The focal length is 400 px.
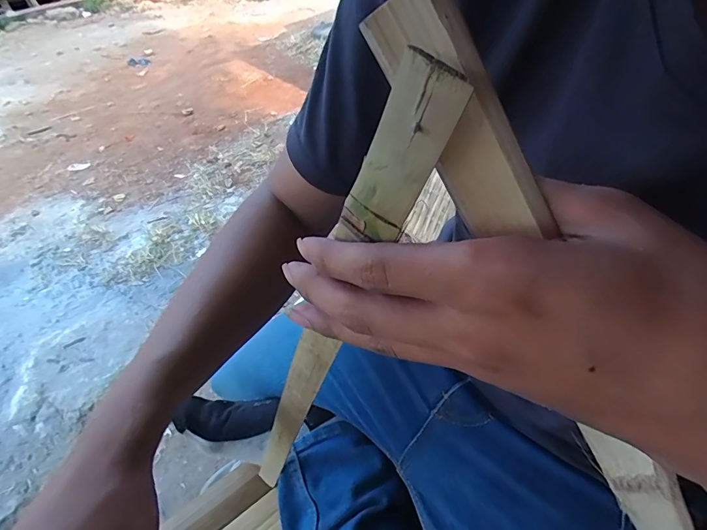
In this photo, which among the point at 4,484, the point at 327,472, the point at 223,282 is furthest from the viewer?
the point at 4,484

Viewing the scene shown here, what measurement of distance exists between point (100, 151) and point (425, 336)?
278.5cm

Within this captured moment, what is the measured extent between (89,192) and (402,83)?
234.3 cm

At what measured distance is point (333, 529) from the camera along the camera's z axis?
0.381m

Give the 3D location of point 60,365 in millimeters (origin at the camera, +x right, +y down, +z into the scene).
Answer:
(-944, 323, 1278)

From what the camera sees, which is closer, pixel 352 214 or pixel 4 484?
pixel 352 214

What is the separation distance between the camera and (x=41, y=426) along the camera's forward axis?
1158 millimetres

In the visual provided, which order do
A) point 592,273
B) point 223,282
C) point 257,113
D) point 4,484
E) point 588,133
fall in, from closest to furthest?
point 592,273, point 588,133, point 223,282, point 4,484, point 257,113

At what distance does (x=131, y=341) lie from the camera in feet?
4.442

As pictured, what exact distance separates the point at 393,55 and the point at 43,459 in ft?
4.753

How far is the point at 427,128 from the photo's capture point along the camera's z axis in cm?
12.0

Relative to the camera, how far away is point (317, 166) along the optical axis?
0.309 m

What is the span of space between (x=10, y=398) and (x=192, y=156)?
1.463m

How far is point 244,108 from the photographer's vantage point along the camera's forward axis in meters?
2.691

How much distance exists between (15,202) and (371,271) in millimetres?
2542

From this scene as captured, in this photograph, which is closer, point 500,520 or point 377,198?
point 377,198

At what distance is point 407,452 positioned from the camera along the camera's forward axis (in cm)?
37.2

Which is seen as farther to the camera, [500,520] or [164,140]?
[164,140]

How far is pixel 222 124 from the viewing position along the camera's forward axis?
2530mm

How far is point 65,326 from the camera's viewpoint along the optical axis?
1.398 metres

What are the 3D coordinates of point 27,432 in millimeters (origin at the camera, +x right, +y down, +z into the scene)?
(-948, 487, 1153)

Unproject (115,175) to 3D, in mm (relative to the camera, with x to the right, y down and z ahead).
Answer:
(-1274, -477, 2123)
